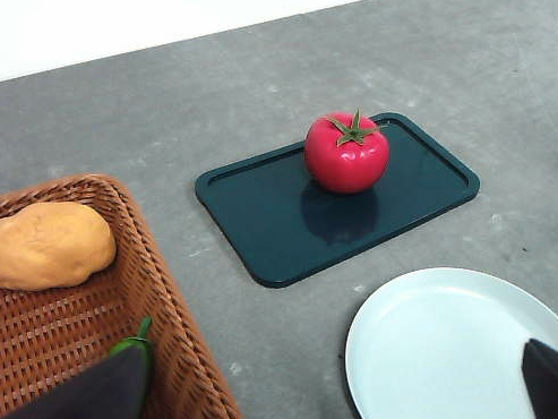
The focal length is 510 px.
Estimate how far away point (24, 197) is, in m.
0.405
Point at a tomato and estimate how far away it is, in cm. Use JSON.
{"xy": [346, 152], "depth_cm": 48.0}
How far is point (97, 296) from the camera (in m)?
0.409
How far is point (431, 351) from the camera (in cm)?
40.5
